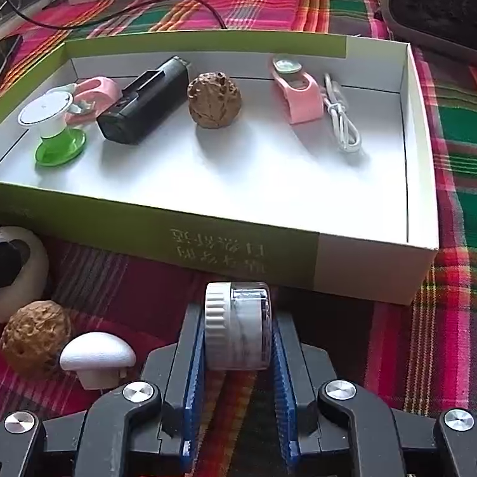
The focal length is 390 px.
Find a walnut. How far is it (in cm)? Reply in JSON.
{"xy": [212, 97], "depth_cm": 19.3}
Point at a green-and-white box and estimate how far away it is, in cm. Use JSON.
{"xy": [262, 197], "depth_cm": 17.4}
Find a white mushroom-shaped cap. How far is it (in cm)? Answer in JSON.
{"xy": [100, 358], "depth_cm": 11.1}
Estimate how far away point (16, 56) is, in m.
0.35
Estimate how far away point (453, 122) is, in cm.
19.9
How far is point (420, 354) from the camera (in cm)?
12.0
